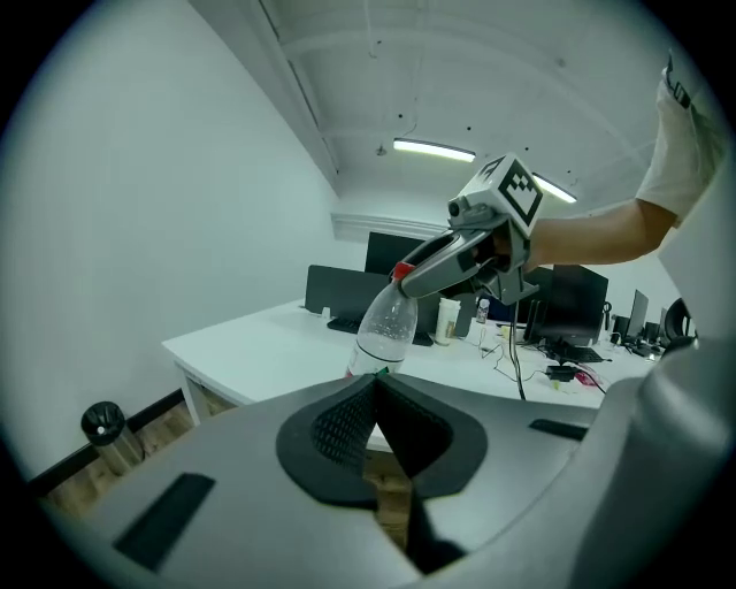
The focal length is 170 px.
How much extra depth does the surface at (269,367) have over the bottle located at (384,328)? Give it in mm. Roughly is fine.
208 mm
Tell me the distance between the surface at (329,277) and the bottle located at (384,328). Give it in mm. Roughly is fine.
704 mm
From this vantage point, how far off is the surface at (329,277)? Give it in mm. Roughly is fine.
832 mm
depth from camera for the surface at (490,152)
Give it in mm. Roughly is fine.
2120 mm
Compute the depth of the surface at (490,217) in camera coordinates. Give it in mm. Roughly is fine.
150 mm
